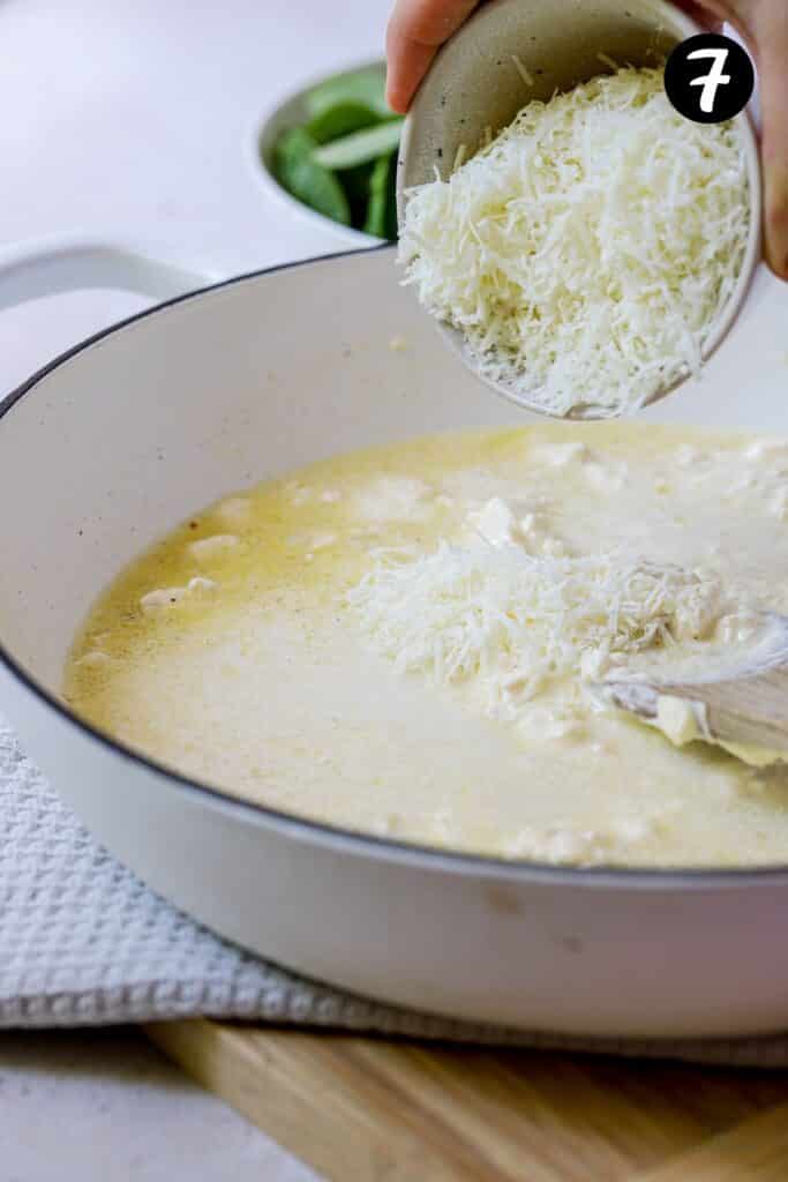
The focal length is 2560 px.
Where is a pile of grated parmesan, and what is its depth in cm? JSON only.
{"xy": [526, 612], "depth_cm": 65.8}
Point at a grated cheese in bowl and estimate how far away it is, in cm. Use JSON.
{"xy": [586, 245], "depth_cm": 67.9}
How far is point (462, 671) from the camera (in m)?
0.661
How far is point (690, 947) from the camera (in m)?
0.520
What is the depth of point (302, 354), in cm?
81.5
